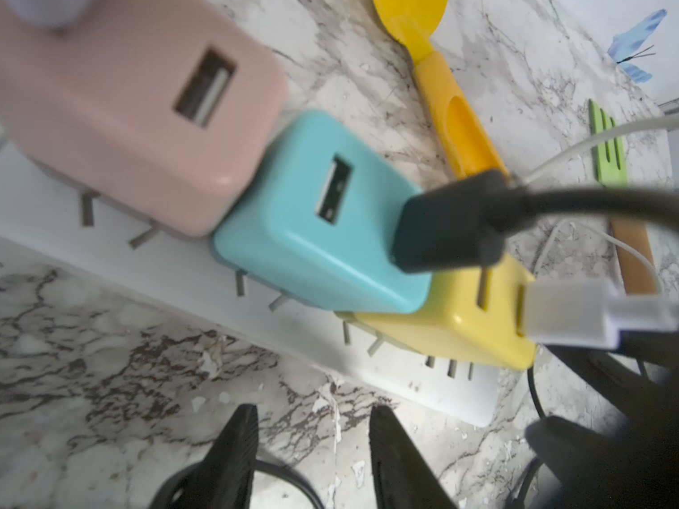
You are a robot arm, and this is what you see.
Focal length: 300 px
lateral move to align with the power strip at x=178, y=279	4 cm left.
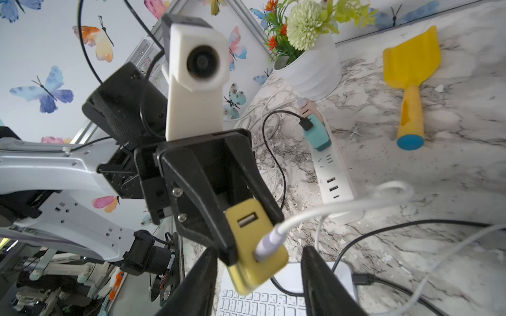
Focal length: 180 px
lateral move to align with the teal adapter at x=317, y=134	10 cm right.
